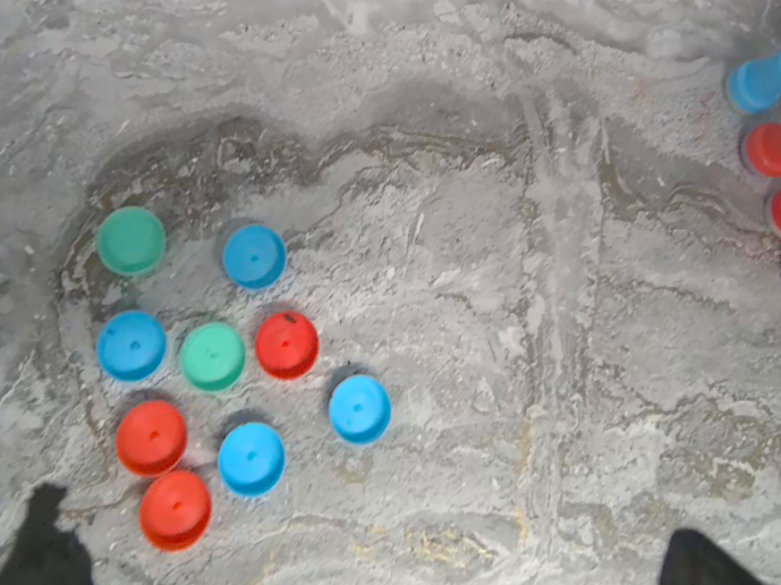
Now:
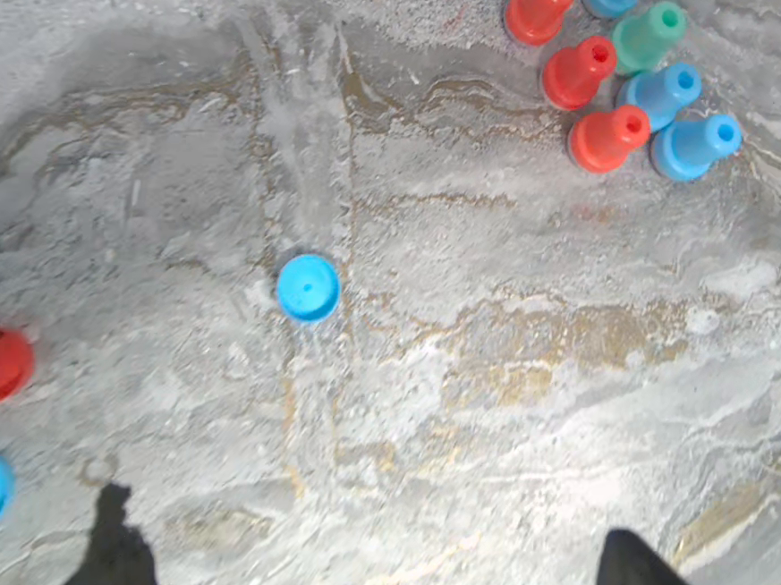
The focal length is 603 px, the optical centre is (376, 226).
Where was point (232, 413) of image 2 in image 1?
[474, 443]
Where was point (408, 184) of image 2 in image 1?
[646, 272]
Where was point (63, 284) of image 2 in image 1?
[350, 289]
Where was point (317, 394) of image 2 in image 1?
[549, 445]
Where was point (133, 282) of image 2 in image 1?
[408, 301]
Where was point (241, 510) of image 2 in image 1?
[471, 537]
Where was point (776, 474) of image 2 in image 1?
out of view
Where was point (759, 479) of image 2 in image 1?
out of view
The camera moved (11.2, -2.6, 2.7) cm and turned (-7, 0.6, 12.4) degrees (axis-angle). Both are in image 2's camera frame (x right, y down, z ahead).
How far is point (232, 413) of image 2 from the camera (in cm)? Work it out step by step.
Match in image 1: (474, 443)
Lens distortion: small, but non-square pixels can throw off triangulation
Estimated depth: about 24.2 cm
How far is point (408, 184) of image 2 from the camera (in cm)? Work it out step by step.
Match in image 1: (646, 272)
Lens distortion: small
Without the rotation = (646, 272) rotated by (7, -0.6, -12.4) degrees = (635, 140)
Disparity in x = 635 - 408 = 227 px
Pixels from centre = 635 - 376 = 259 px
Depth = (focal length * move right - pixels from centre * move ahead) / disparity = (603 * 11.2 - 259 * 2.7) / 227 = (6753.6 - 699.3) / 227 = 6054.3 / 227 = 26.7 cm
